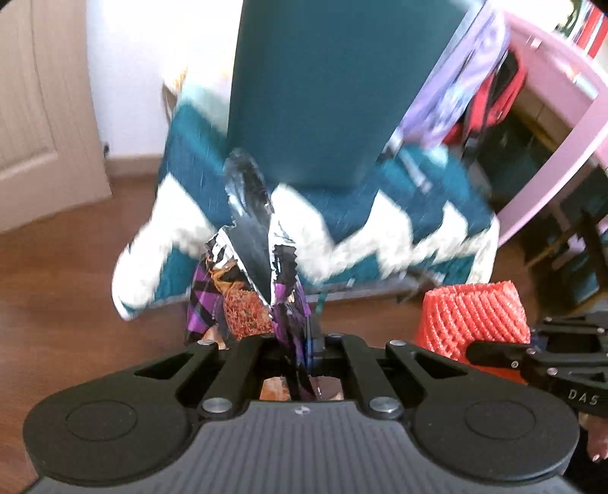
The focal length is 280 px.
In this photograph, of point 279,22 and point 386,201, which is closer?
point 279,22

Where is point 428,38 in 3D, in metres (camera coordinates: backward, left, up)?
(-0.188, -0.115, 0.198)

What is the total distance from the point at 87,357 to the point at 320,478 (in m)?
0.66

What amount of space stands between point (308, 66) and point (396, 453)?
0.27 m

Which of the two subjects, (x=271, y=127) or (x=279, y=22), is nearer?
(x=279, y=22)

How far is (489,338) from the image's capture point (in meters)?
0.16

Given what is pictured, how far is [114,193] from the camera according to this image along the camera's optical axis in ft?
2.27

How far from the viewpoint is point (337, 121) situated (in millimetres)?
274

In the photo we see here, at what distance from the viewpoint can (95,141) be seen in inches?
21.04

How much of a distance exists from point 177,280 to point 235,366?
1.053 feet

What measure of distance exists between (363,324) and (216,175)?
52.6 centimetres

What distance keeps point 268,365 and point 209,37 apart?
688 mm

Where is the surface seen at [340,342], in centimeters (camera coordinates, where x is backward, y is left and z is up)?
(-10.1, -1.4, -3.2)

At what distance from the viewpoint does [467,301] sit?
6.56 inches

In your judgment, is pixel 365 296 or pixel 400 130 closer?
pixel 400 130

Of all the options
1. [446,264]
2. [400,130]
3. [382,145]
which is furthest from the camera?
[446,264]

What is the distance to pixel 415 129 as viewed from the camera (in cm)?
45.2

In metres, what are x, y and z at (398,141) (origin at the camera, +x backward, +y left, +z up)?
(-0.406, -0.148, 0.176)

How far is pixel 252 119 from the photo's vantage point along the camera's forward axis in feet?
0.90

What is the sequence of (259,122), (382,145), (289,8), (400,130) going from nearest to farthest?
(289,8) < (259,122) < (382,145) < (400,130)

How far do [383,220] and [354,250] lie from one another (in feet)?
0.20

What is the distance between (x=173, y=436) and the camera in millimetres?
46

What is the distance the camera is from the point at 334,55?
0.679 ft
